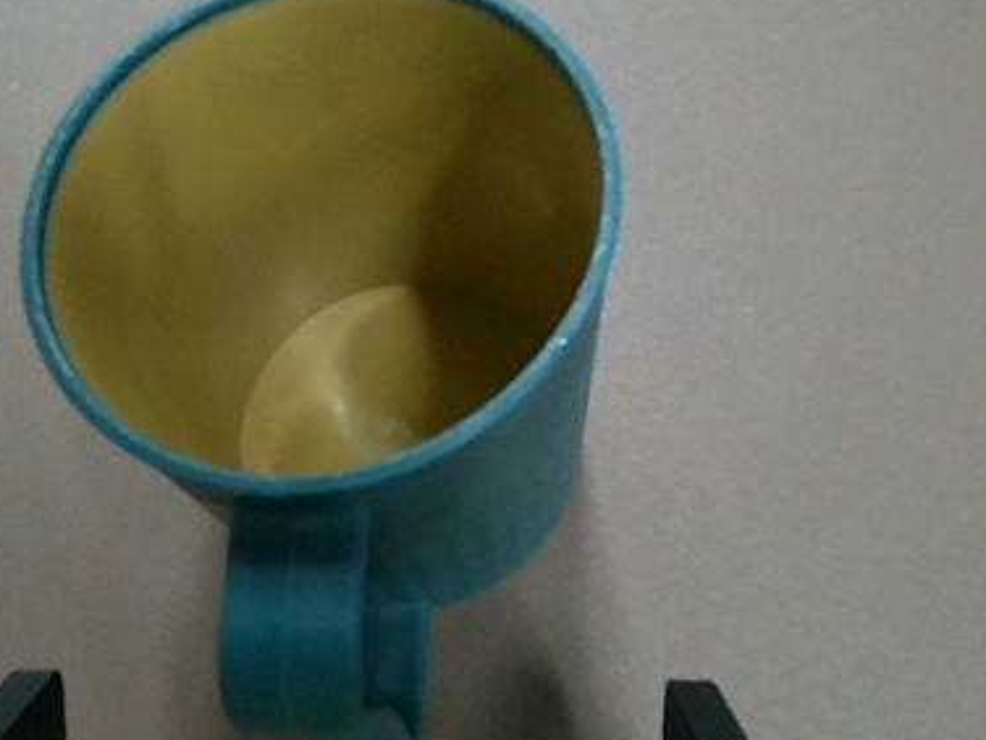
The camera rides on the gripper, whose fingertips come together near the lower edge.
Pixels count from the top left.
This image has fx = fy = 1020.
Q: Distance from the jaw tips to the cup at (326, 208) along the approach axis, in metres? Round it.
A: 0.04 metres
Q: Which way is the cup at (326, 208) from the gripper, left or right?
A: Left
